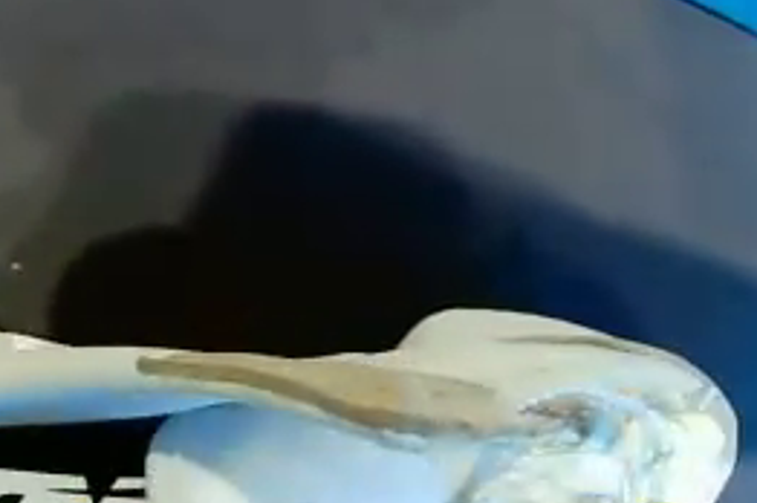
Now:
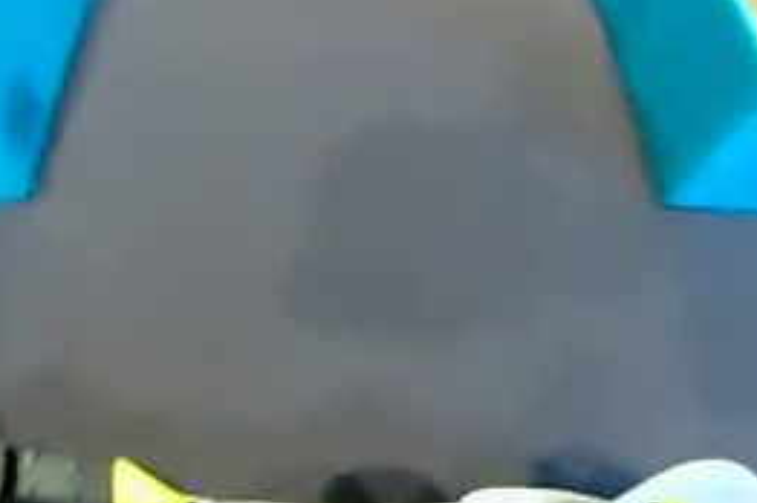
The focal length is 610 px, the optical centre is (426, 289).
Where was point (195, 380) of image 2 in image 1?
[8, 122]
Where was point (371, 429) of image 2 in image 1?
[282, 205]
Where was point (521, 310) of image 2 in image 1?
[497, 63]
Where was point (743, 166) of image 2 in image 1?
out of view
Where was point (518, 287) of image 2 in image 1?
[494, 33]
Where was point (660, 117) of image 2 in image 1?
out of view
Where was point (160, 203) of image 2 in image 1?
out of view
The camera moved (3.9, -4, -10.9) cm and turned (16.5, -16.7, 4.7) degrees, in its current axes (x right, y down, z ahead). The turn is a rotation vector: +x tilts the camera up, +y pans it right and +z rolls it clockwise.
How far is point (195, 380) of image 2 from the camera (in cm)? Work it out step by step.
Same point in image 1: (8, 122)
Lens distortion: too large to triangulate
Depth by eye ≈ 29.7 cm
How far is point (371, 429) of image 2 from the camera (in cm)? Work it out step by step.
Same point in image 1: (282, 205)
Lens distortion: small
Corrected for the turn = (282, 205) rotated by (-16.5, 16.7, -4.7) degrees = (464, 387)
Parallax in x = 464 - 371 = 93 px
Pixels from centre = 464 - 426 = 38 px
Depth = (focal length * move right - pixels from centre * move ahead) / parallax = (610 * 3.9 - 38 * (-10.9)) / 93 = (2379 - (-414.2)) / 93 = 2793.2 / 93 = 30.0 cm
